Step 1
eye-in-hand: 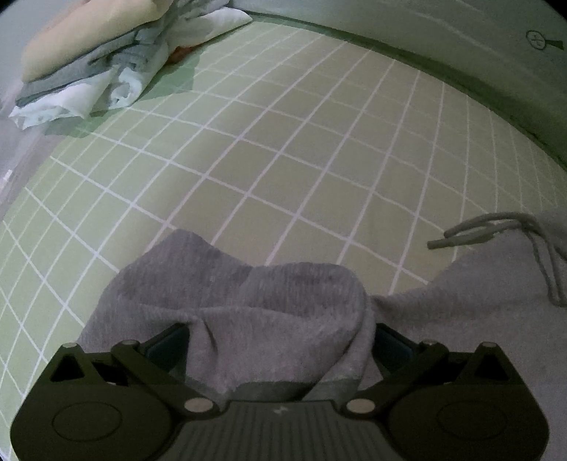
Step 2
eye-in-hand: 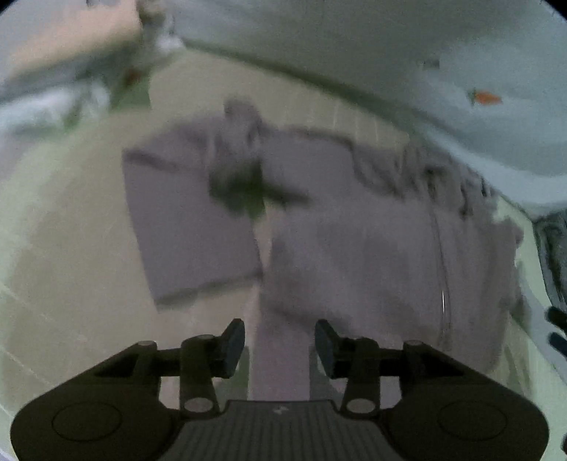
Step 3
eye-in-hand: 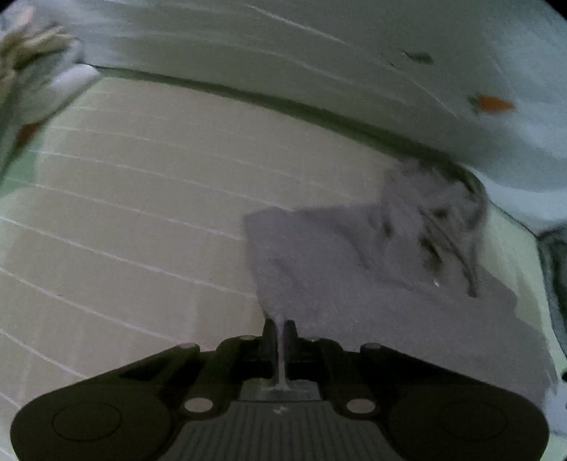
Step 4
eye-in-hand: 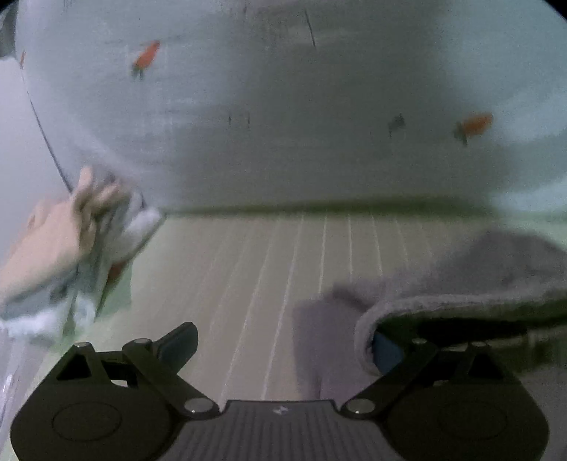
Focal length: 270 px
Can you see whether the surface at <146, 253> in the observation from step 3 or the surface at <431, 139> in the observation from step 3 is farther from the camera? Farther: the surface at <431, 139> in the observation from step 3
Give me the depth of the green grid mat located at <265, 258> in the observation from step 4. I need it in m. I'd estimate 0.362 m.
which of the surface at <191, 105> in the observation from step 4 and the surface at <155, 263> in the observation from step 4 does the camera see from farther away The surface at <155, 263> in the observation from step 4 is deeper.
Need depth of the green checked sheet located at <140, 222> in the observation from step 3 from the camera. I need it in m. That's 0.199 m.
